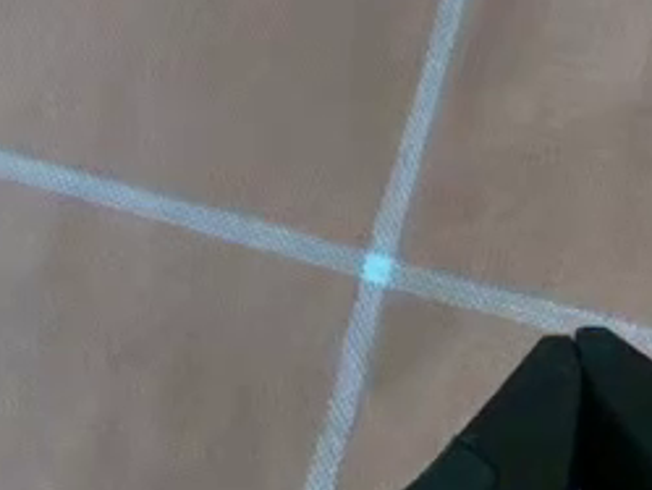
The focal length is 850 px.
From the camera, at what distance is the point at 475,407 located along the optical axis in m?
0.205

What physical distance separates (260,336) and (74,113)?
7.3 centimetres

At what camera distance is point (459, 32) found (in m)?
0.217

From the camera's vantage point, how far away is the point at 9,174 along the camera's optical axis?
0.230 m

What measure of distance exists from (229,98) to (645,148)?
107 millimetres

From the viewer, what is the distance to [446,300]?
0.209m

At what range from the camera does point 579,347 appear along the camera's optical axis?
0.317 ft

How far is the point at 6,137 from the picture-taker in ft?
0.759

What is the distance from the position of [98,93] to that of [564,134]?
0.388ft

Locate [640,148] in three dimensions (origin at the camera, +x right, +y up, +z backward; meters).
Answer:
(0.080, 0.025, -0.207)

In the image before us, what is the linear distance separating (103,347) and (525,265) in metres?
0.105

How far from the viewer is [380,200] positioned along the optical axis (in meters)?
0.215

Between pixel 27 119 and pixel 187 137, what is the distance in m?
0.040

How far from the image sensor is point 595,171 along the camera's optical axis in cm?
20.8

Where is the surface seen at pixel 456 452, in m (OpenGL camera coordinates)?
(0.011, -0.017, -0.071)

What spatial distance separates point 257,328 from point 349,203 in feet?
0.125

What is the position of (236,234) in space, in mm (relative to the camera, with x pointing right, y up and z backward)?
(-21, 3, -219)

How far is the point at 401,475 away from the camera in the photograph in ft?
0.678
